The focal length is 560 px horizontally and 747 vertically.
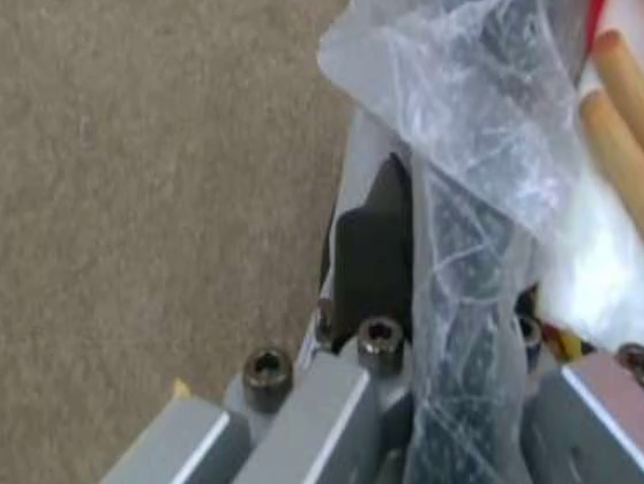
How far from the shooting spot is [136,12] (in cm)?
40.6

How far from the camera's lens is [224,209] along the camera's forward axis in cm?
39.2

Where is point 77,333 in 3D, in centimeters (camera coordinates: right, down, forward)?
(-15.0, 4.2, 35.8)

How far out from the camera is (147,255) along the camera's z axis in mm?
376

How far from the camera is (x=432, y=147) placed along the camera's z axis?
0.363ft

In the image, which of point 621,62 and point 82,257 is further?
point 82,257

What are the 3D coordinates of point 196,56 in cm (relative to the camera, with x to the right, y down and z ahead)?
(-9.0, -10.2, 41.0)

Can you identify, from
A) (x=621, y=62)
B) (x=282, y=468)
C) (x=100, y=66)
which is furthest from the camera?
(x=100, y=66)

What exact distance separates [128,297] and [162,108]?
0.101m

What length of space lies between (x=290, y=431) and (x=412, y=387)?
0.099 feet

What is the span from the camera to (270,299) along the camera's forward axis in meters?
0.384

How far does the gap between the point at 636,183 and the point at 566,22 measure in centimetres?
2.7

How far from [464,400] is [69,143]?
34.5 centimetres

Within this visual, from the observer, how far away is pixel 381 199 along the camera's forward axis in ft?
0.415

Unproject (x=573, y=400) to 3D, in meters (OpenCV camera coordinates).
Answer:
(0.039, 0.018, 0.085)

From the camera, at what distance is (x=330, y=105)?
0.418 m

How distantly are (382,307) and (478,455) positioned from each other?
0.031 metres

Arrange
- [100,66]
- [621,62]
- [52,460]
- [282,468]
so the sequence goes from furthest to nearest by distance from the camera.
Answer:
[100,66] → [52,460] → [621,62] → [282,468]

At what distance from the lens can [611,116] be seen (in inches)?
4.10

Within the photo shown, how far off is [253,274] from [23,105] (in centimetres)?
17.1

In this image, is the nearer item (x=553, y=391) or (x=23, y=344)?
(x=553, y=391)

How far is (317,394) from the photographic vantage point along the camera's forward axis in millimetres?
88

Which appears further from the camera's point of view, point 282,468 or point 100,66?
point 100,66
